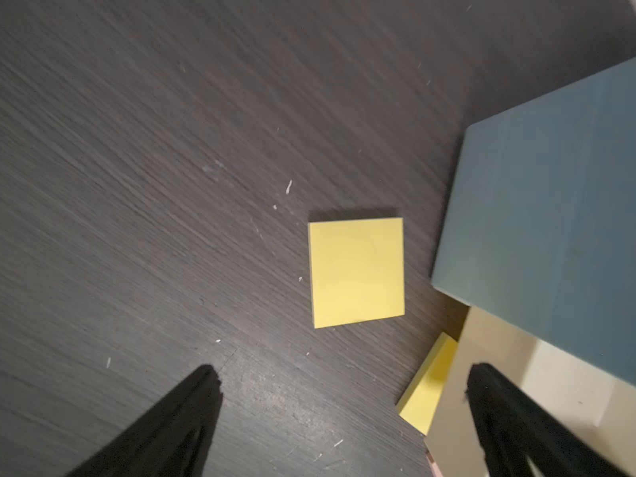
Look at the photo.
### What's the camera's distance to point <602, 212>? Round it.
approx. 11 cm

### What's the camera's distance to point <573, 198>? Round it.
approx. 12 cm

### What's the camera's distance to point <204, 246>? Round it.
approx. 20 cm

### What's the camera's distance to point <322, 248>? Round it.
approx. 21 cm

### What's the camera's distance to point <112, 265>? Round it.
approx. 19 cm

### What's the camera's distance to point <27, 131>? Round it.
approx. 18 cm

